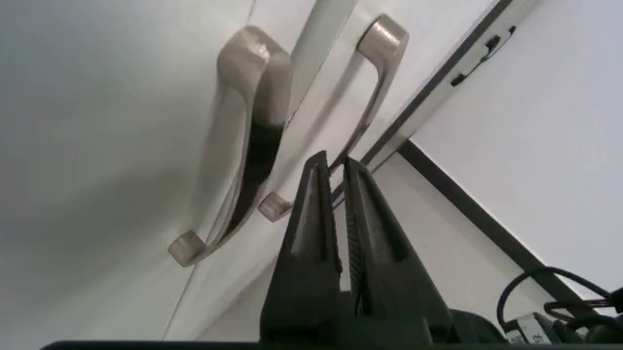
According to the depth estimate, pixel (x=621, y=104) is six hundred sixty-three millimetres from the camera.
